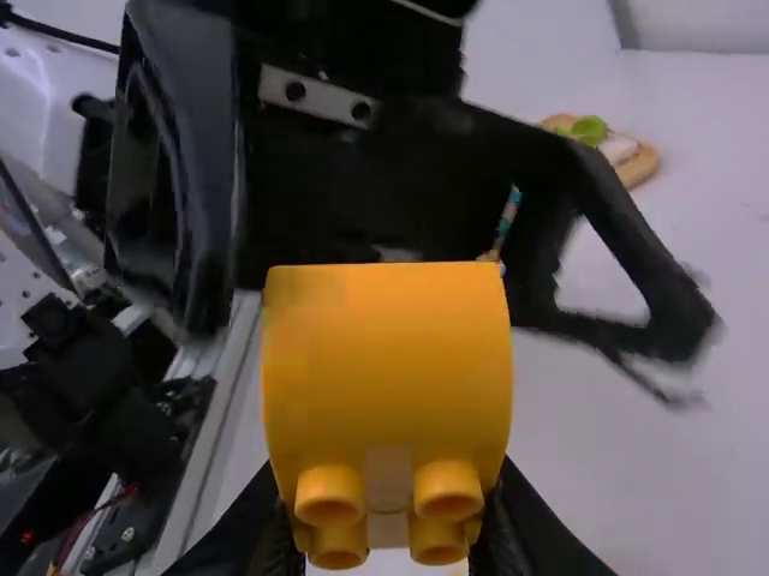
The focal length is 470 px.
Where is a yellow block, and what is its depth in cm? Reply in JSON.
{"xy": [387, 361], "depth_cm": 6.3}
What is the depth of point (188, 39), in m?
0.085
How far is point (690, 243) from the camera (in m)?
0.342
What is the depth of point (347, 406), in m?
0.062
